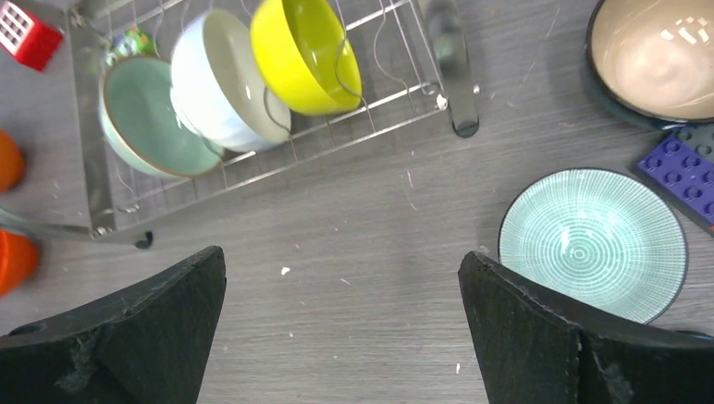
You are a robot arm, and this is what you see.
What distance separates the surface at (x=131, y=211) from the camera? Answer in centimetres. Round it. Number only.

48

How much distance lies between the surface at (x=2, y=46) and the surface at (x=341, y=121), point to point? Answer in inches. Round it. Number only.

23

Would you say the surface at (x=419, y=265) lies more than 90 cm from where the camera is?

no

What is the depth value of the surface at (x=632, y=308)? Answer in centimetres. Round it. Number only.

26

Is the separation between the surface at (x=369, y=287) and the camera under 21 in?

yes

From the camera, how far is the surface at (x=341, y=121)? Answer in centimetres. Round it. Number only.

40

